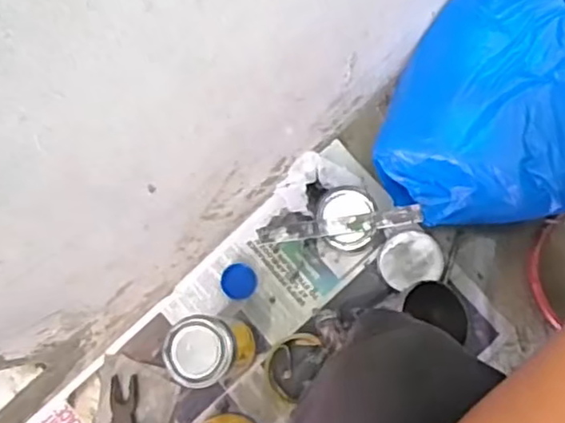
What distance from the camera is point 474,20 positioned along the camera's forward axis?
25.28 inches

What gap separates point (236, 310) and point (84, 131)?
43.5 centimetres

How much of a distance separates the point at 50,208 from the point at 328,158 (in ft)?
1.310

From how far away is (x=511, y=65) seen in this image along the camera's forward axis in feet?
2.064

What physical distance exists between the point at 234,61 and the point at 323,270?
0.378 metres

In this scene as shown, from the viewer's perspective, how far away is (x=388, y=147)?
687mm

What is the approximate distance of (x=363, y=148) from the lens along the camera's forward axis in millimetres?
793

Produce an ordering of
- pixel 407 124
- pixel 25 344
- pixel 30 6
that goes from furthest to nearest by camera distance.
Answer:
pixel 407 124
pixel 25 344
pixel 30 6

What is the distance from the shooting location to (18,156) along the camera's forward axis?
14.31 inches

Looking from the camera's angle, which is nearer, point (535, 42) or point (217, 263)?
point (535, 42)

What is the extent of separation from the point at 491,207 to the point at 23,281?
0.475 meters

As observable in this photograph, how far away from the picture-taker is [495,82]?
630 millimetres

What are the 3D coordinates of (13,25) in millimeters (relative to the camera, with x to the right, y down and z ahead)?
(-122, -85, 289)

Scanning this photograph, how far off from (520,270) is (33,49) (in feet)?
1.983

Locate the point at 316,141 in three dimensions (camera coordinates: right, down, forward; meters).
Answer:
(0.041, -0.083, 0.739)

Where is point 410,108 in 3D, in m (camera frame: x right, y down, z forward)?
(0.140, -0.113, 0.683)

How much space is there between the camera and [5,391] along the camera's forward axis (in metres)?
0.704

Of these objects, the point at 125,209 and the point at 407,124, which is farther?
the point at 407,124

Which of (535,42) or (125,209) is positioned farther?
(535,42)

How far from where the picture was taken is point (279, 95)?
0.557 metres

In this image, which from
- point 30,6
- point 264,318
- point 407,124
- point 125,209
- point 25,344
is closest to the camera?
point 30,6

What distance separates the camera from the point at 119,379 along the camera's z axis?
0.792m

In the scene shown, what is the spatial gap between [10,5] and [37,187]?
0.145 m
